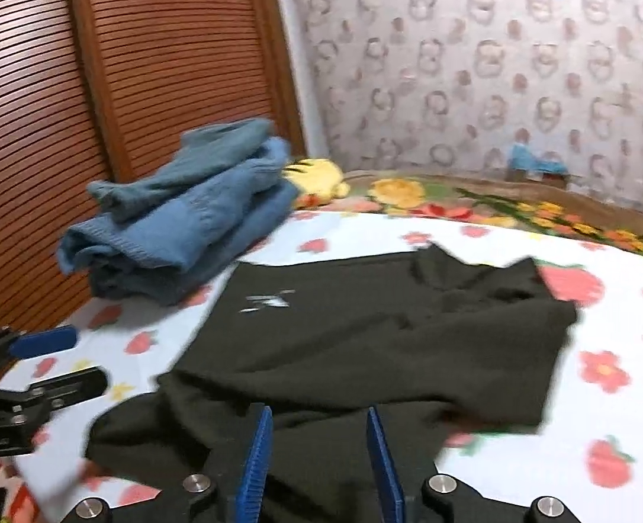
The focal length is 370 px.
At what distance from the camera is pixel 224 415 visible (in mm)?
234

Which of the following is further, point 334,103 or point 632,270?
point 334,103

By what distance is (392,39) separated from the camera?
5.960ft

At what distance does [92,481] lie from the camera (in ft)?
0.651

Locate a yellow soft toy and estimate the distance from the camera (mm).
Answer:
[319, 176], 1223 mm

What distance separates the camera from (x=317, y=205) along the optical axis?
1.179 meters

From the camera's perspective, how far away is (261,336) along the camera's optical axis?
0.315m

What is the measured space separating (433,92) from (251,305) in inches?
76.83

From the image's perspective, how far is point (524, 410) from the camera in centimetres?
21.5

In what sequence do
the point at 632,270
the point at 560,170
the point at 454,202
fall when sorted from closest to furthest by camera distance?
the point at 632,270 → the point at 454,202 → the point at 560,170

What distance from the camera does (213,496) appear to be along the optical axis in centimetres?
6.8

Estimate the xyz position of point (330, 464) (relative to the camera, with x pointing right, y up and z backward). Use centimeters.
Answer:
(0.6, -11.3, -19.3)

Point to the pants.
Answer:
(381, 345)

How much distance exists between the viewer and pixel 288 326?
12.81 inches

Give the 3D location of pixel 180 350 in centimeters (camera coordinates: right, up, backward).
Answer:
(-13.3, -8.0, -33.5)

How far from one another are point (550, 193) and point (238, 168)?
3.666 ft

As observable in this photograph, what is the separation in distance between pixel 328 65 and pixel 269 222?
1818mm

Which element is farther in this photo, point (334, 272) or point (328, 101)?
point (328, 101)

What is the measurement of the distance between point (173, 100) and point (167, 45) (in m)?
0.173
